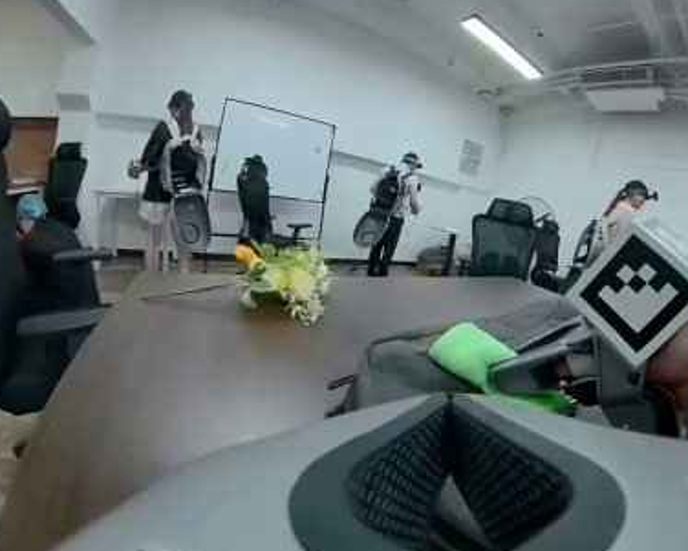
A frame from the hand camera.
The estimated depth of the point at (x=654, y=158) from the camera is 1.70 m.
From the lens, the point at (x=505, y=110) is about 3.70 m away.
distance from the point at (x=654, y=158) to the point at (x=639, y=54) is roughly 1.30 m
